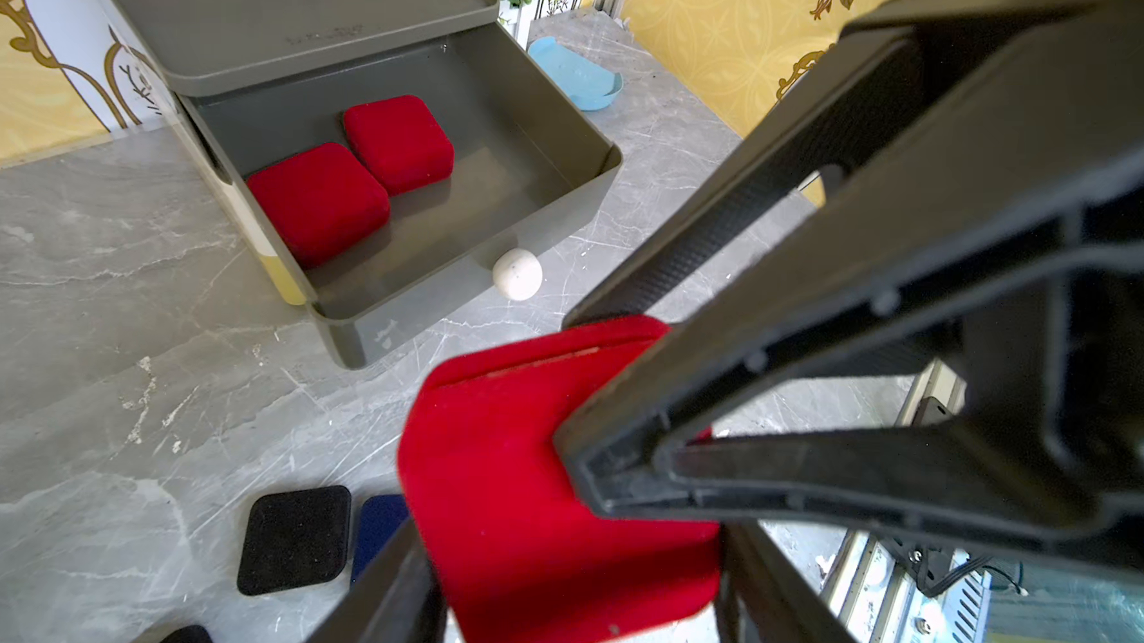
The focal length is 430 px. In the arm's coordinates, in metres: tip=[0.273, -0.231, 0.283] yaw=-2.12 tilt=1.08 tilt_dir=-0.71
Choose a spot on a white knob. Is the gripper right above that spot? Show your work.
White knob: pixel (517, 268)
Spot straight below the gripper: (469, 560)
Error right in the image ≈ -0.004 m
Error up in the image ≈ 0.125 m
Image right, in the arm's axes = (cos(yaw), sin(yaw)) = (cos(-2.12), sin(-2.12)) = (-0.522, -0.853)
Image up, in the arm's axes = (-sin(yaw), cos(yaw)) = (0.853, -0.522)
Move = error right · image right + error up · image up = -0.004 · (-0.522, -0.853) + 0.125 · (0.853, -0.522) = (0.109, -0.062) m
Target = tip + move = (0.273, -0.231) + (0.109, -0.062) = (0.382, -0.293) m
Length of the move = √(0.109² + (-0.062)²) = 0.125 m
Lined up (within 0.02 m)? 0.125 ≥ 0.02, so no
